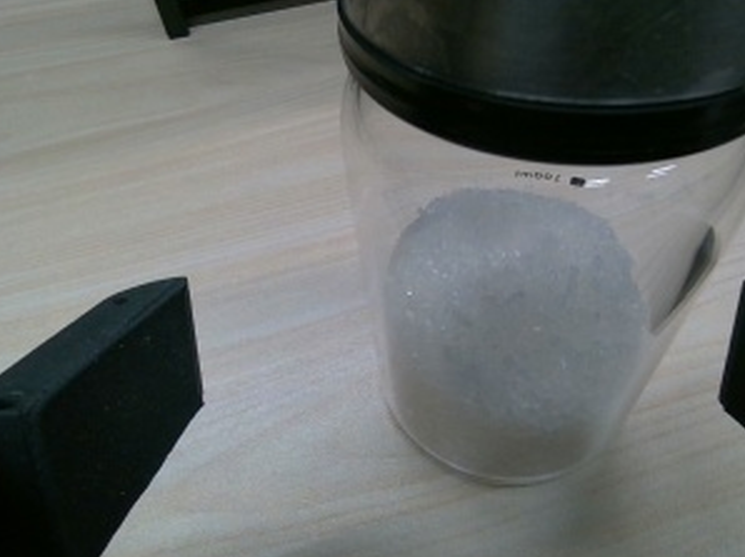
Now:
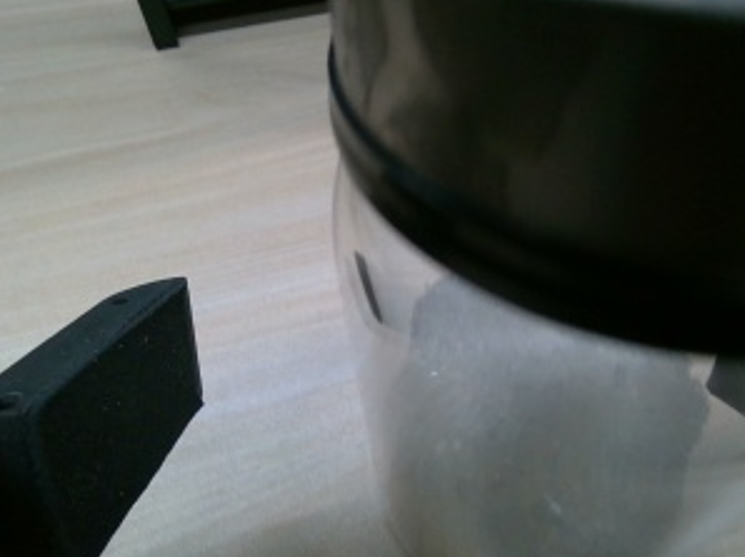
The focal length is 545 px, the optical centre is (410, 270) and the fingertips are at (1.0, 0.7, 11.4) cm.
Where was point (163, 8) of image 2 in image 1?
[175, 0]
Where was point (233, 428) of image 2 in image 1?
[255, 350]
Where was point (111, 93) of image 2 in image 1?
[130, 79]
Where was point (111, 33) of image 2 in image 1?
[125, 25]
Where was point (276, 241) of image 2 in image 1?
[287, 198]
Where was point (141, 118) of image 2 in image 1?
[159, 99]
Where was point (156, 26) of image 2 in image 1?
[168, 16]
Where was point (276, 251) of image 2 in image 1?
[288, 206]
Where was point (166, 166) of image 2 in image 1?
[185, 139]
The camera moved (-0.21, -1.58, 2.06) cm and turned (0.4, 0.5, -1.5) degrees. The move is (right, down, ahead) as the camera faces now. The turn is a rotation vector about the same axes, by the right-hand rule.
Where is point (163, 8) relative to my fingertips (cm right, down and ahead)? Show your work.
Same point in image 1: (175, 0)
Lens distortion: small
With the camera's turn undone = (175, 0) rotated by (-0.4, -0.5, 1.5) degrees = (177, -2)
Disparity in x = 177 − 163 = 14 px
Pixels from centre = 177 − 410 = -233 px
Depth = (focal length × move right − pixels from centre × move ahead) / disparity = (545 × (-0.21) − (-233) × 2.06) / 14 = (-114.45 − (-479.98)) / 14 = 365.53 / 14 = 26.1 cm
Right of the camera ≈ -11.9 cm
Down from the camera ≈ -12.7 cm
From the fingertips = (right, down, depth) − fingertips = (-11.9, -12.7, 26.1) − (1.0, 0.7, 11.4) = (-12.9, -13.4, 14.7) cm
Would the fingertips close on that exact spot? no
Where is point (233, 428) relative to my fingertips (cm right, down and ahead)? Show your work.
Same point in image 1: (255, 350)
Lens distortion: small
With the camera's turn undone = (255, 350) rotated by (-0.4, -0.5, 1.5) degrees = (248, 350)
Disparity in y = 350 − 428 = -78 px
Pixels from centre = 350 − 270 = 80 px
Depth = (focal length × move down − pixels from centre × move ahead) / disparity = (545 × (-1.58) − 80 × 2.06) / (-78) = (-861.1 − 164.8) / (-78) = -1025.9 / (-78) = 13.2 cm
Right of the camera = (x − centre x) × depth / focal length = (233 − 410) × 13.2 / 545 = -4.3 cm
Down from the camera = (y − centre y) × depth / focal length = (428 − 270) × 13.2 / 545 = 3.8 cm
From the fingertips = (right, down, depth) − fingertips = (-4.3, 3.8, 13.2) − (1.0, 0.7, 11.4) = (-5.3, 3.1, 1.8) cm
Would the fingertips close on that exact spot? no
